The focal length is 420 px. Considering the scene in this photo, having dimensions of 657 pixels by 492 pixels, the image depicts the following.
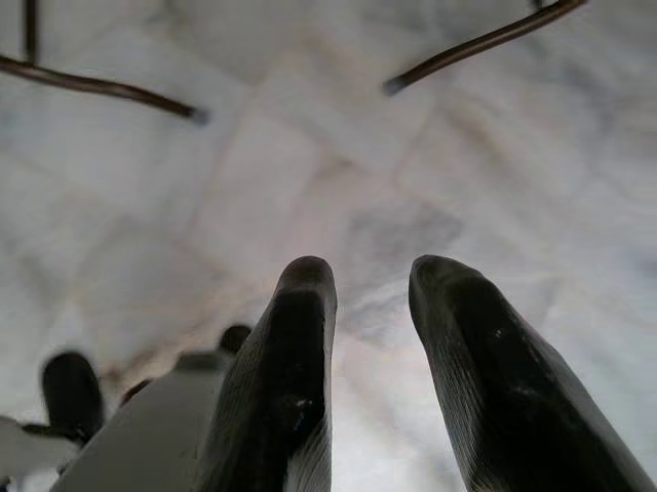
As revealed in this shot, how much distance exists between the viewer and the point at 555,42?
0.821 m

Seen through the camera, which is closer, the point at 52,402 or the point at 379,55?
the point at 52,402

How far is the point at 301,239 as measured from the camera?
677 millimetres

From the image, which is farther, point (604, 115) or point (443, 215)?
point (604, 115)

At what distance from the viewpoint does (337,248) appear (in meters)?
0.678

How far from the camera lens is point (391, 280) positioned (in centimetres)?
67.4

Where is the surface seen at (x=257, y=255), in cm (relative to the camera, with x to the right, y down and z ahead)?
(-11.5, 2.0, 66.9)

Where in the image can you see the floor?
[307, 154]

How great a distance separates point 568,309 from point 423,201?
0.324 m

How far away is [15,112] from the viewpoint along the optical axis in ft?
2.501

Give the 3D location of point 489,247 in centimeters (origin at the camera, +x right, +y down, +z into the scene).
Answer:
(27.5, 0.7, 70.9)

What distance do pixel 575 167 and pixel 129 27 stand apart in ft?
2.956

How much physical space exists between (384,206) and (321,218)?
4.21 inches

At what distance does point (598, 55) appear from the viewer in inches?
32.46

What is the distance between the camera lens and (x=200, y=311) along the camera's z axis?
65.1 cm

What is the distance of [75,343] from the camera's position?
2.065ft

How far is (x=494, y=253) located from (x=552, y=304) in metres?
0.142

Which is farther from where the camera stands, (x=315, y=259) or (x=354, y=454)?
(x=354, y=454)
